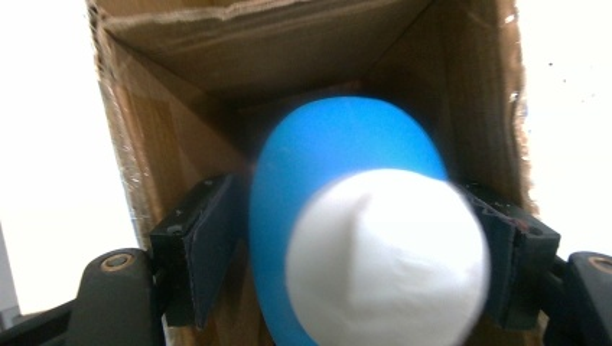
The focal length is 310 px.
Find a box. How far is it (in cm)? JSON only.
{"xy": [212, 64], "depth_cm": 11.0}
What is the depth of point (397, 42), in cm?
13.9
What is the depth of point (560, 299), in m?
0.063
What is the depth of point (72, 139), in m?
0.251
